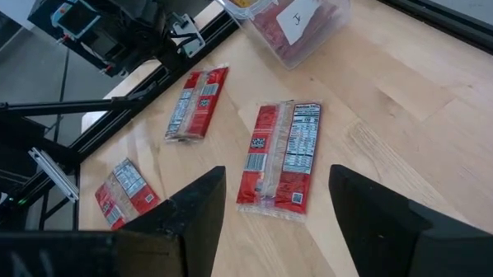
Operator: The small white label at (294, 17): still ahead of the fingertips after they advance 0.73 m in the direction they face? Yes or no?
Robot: No.
